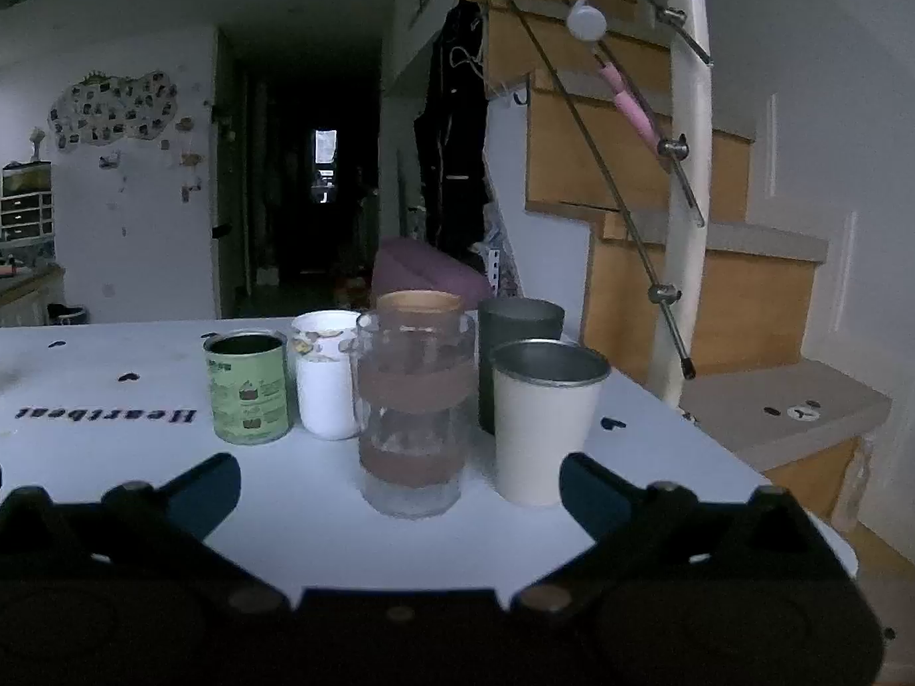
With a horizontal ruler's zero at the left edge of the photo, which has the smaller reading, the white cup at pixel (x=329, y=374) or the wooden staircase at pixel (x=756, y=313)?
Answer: The white cup.
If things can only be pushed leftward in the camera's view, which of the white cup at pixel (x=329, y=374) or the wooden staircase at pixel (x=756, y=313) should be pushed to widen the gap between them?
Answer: The white cup.
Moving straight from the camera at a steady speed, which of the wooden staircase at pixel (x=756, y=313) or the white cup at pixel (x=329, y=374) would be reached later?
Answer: The wooden staircase.
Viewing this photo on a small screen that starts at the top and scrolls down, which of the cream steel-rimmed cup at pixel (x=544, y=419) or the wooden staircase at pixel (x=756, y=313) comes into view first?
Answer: The wooden staircase.
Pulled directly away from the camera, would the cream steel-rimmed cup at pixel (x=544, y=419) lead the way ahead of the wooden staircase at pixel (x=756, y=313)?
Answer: No.
